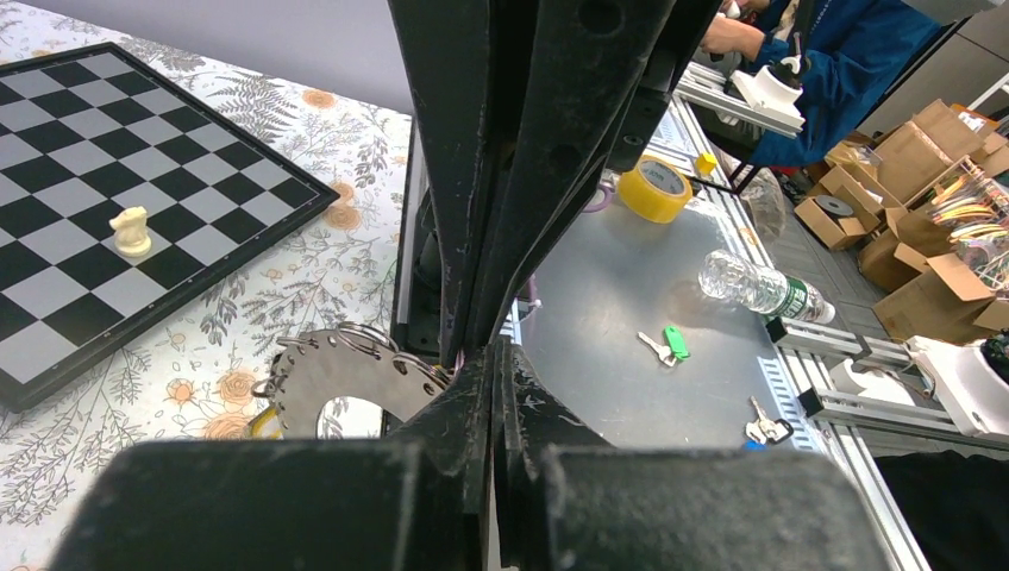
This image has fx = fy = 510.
How much jaw opening does the bottle require?
about 0.063 m
Say how far the silver key at pixel <663, 351> is from the bottle at pixel <776, 294>.
about 0.211 m
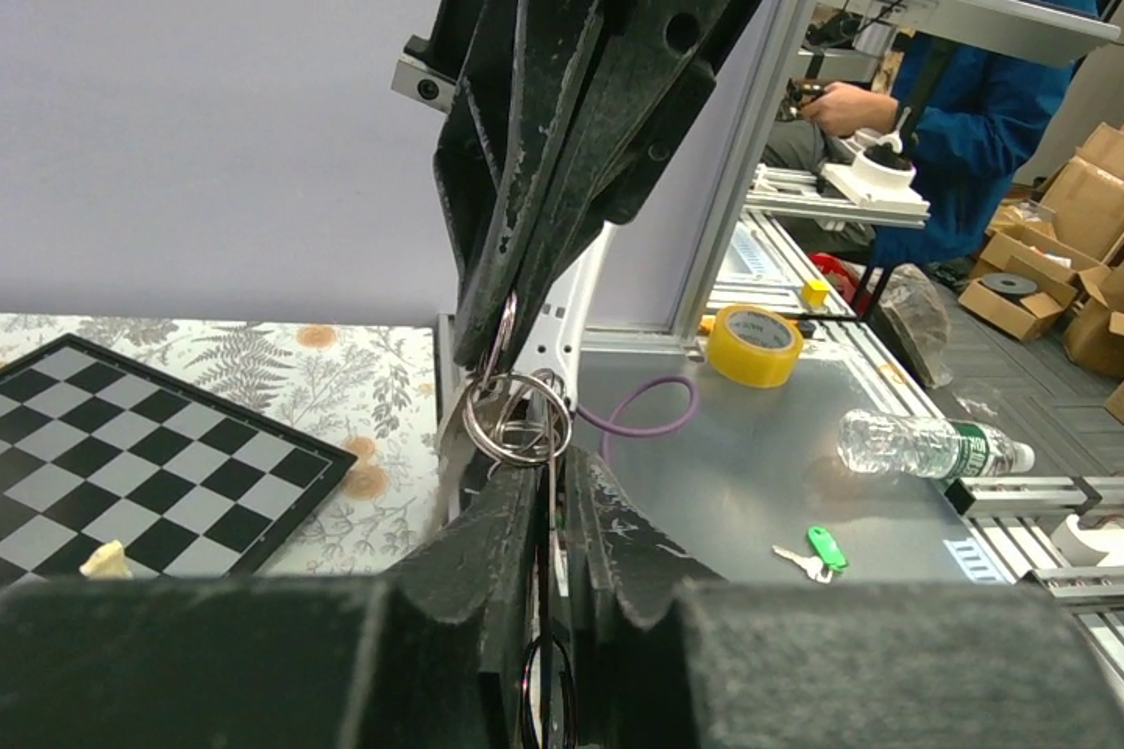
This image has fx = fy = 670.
Say how far the bottle at pixel <935, 448> is from the silver key at pixel <801, 560>.
about 0.207 m
